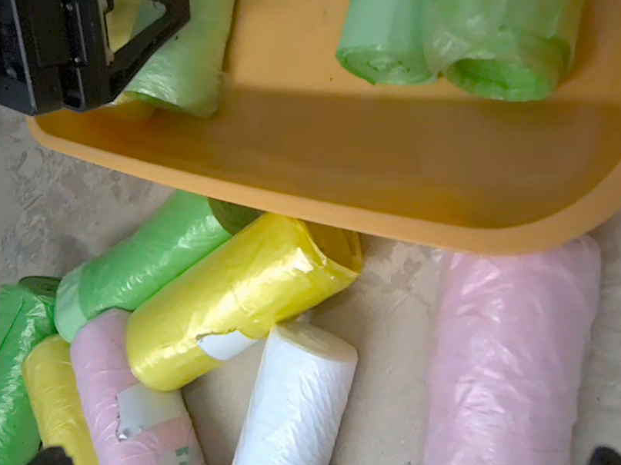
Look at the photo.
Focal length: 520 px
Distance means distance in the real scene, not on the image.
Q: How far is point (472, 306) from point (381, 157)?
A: approximately 0.100 meters
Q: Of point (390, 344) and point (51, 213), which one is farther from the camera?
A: point (51, 213)
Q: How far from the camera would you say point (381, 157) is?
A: approximately 0.262 meters
